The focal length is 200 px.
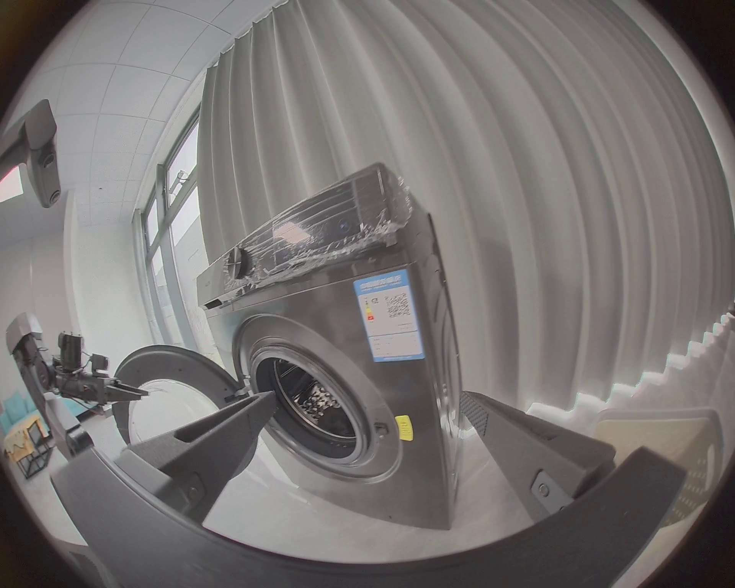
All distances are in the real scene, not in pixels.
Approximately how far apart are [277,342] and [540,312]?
0.786 metres

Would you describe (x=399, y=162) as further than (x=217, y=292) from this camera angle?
Yes

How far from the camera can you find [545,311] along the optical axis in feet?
1.758

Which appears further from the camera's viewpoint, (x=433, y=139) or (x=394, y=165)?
(x=394, y=165)

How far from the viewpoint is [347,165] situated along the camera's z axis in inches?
27.05

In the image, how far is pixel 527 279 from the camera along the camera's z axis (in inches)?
20.55

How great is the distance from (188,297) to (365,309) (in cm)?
259.0

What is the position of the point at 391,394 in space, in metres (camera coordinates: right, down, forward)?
(0.033, 0.141, 0.259)

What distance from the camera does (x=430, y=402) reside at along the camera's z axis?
237mm

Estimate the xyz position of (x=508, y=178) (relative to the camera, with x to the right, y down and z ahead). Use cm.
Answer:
(42.9, -35.0, 47.5)

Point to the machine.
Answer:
[344, 343]

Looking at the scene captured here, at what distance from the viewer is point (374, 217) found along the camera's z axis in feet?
0.678

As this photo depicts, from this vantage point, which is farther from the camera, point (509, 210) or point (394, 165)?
point (394, 165)

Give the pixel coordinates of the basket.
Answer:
(674, 451)

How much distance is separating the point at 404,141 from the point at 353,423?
29.90 inches

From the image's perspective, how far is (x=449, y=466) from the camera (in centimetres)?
27.4

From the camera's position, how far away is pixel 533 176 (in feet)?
1.470

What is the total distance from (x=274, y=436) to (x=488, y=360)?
2.497 feet

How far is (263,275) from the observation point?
296 millimetres
